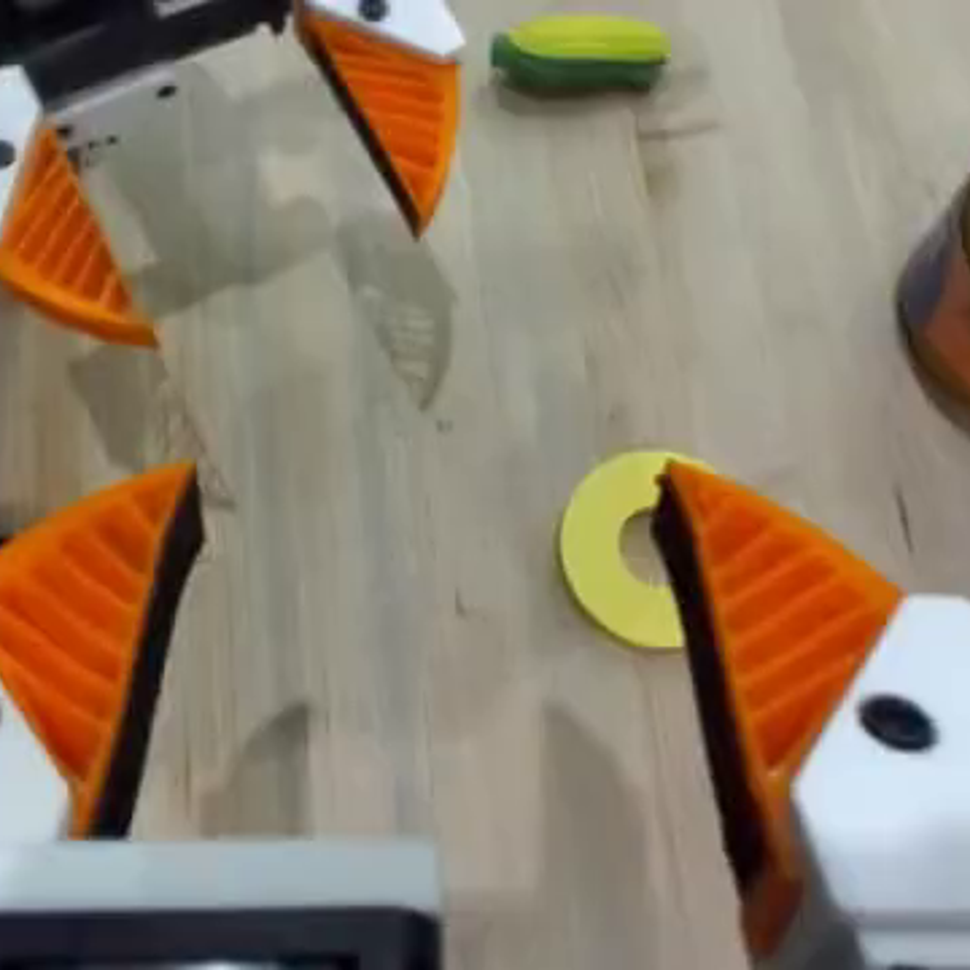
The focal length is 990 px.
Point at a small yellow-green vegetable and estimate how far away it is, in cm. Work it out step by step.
Position in the image: (572, 52)
Opposite edges: (491, 53), (669, 53)
Size in the image = 669 − 491 = 178 px
Physical size ≈ 9.1 cm
Distance = focal length × physical size ÷ size in the image = 990 × 9.1 ÷ 178 = 50.6 cm
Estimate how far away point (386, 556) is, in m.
0.452
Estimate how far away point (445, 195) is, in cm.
50.8
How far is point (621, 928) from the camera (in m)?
0.405
